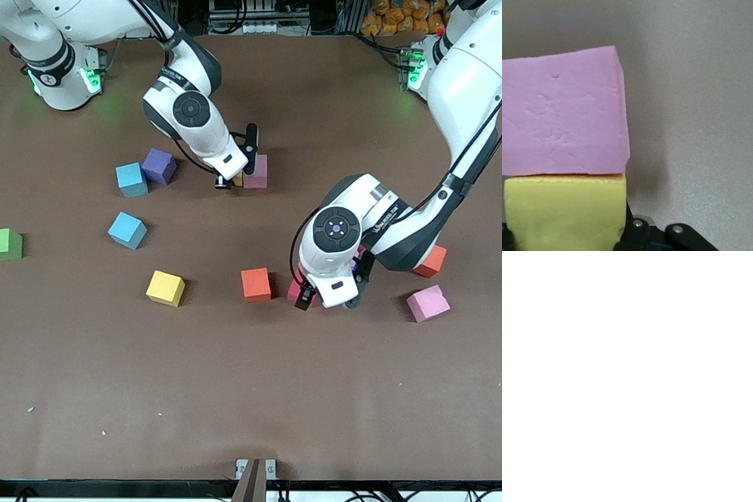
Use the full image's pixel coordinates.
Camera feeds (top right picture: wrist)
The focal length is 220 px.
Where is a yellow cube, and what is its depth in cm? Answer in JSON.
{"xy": [565, 217], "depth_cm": 9.6}
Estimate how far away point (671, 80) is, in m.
0.15
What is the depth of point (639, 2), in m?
0.15
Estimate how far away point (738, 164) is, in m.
0.14
